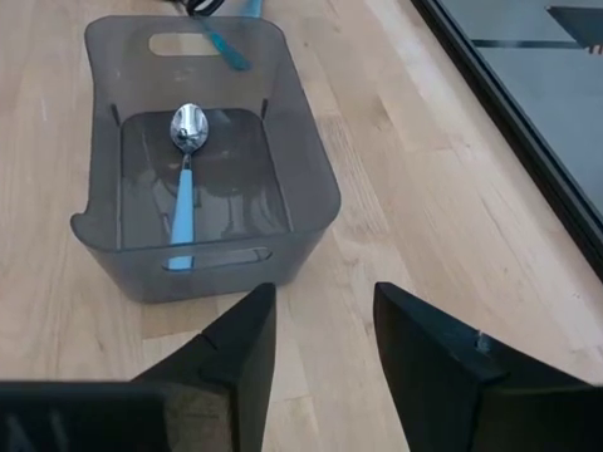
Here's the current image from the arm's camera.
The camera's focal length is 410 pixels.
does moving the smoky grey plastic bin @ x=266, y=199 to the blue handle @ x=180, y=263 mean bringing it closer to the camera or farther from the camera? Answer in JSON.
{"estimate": "closer"}
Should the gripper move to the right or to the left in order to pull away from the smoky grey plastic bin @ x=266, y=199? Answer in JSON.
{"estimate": "right"}
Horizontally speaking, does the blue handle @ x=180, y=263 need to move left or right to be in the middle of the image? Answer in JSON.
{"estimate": "right"}
